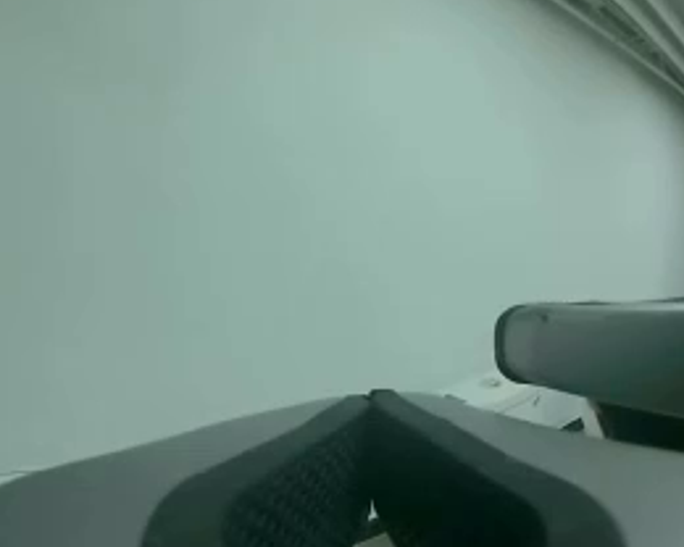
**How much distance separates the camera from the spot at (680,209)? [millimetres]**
2619 millimetres

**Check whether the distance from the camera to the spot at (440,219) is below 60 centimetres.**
no

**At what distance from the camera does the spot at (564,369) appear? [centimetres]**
12.3 centimetres

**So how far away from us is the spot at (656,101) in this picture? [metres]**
2.375 metres

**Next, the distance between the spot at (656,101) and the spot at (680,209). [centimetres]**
92.4 centimetres

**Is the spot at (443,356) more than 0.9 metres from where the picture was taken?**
yes

